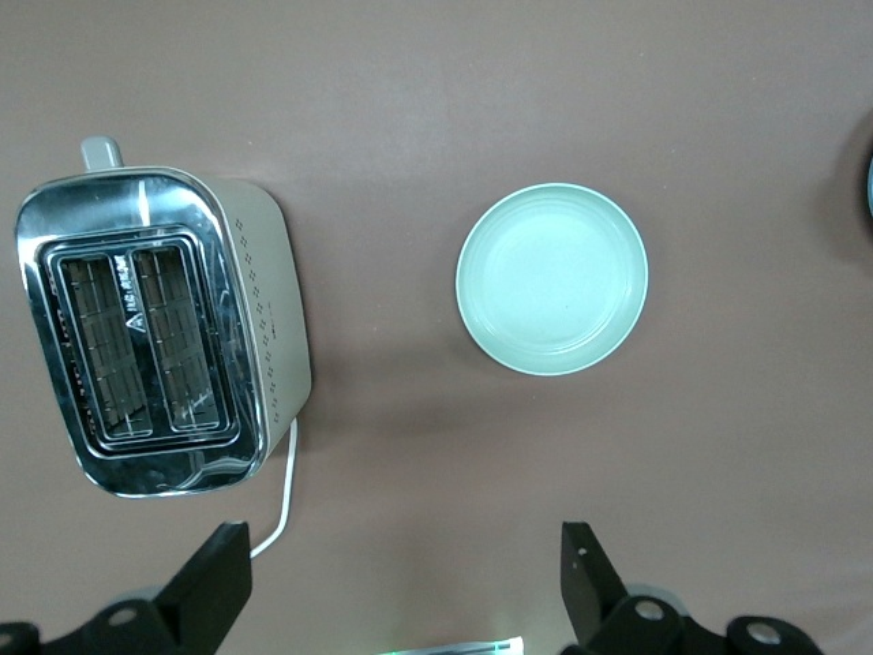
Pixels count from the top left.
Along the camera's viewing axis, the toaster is 0.392 m out.
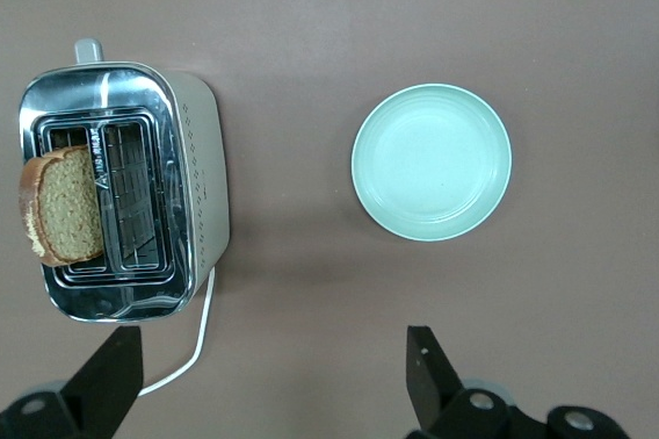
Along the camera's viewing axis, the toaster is 0.410 m out.
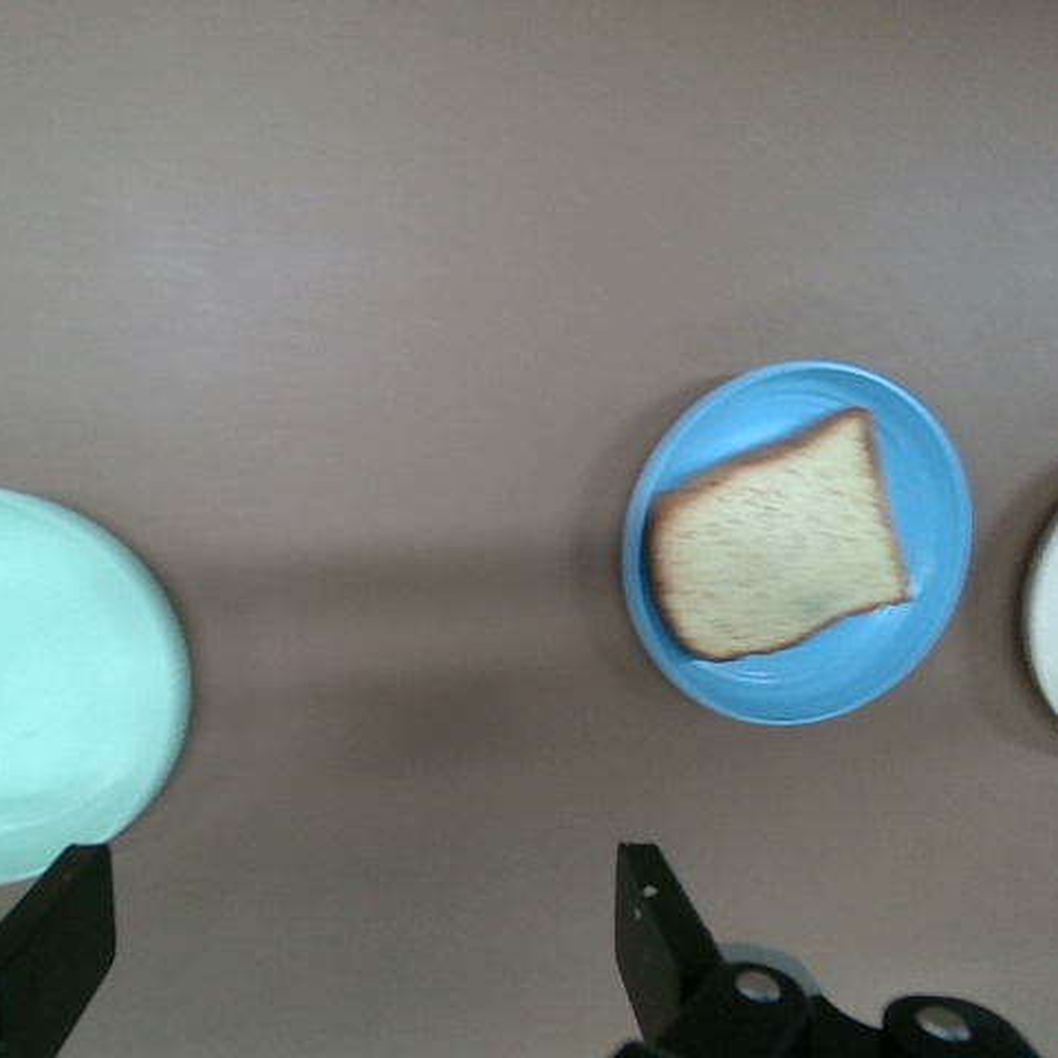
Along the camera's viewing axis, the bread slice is 0.453 m out.
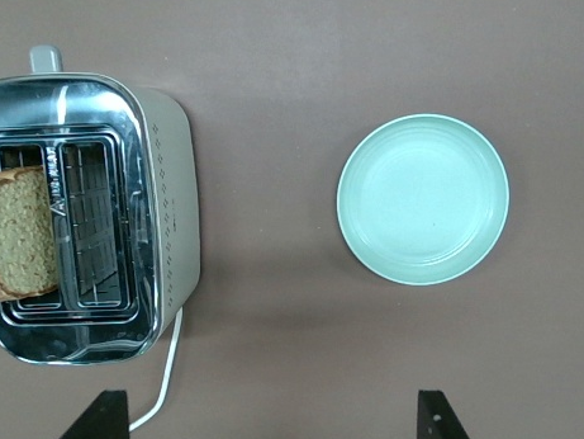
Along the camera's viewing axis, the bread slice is 0.381 m out.
